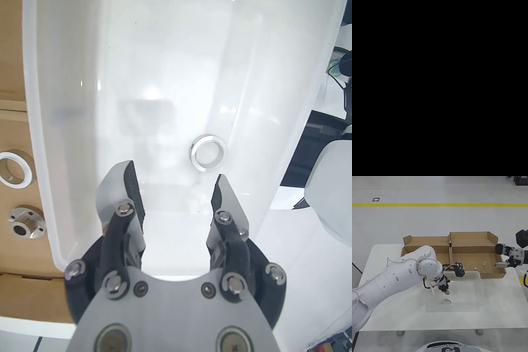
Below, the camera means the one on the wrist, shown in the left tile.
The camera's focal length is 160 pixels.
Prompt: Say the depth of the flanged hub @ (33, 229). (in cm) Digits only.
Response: 21.7

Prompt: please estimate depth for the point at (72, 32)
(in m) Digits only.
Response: 0.117

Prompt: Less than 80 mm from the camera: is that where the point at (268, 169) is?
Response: No

